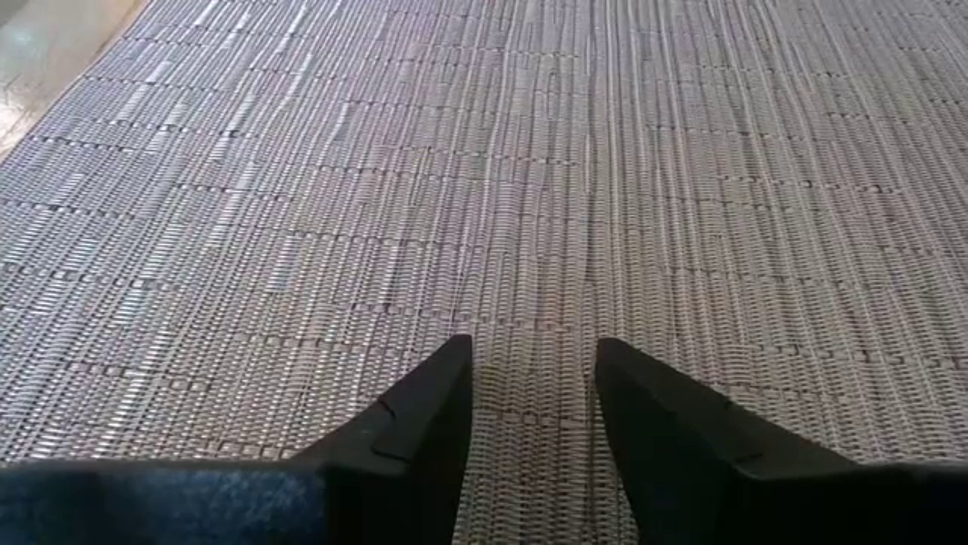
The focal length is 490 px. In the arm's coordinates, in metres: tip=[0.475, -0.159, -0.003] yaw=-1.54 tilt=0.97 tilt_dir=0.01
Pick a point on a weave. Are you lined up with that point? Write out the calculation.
Weave: at (530, 305)
Spot straight below the gripper: (527, 386)
Gap right in the picture ≈ 0.002 m
Gap up in the picture ≈ 0.024 m
Picture right, in the arm's axes = (cos(yaw), sin(yaw)) = (cos(-1.54), sin(-1.54)) = (0.031, -1.000)
Picture up, in the arm's axes = (-sin(yaw), cos(yaw)) = (1.000, 0.031)
Move = gap right * picture right + gap up * picture up = 0.002 * (0.031, -1.000) + 0.024 * (1.000, 0.031) = (0.024, -0.001) m
Target = tip + move = (0.475, -0.159) + (0.024, -0.001) = (0.499, -0.160) m
Length of the move = sqrt(0.024^2 + (-0.001)^2) = 0.024 m
Lined up (within 0.02 m)? 0.024 >= 0.02, so no
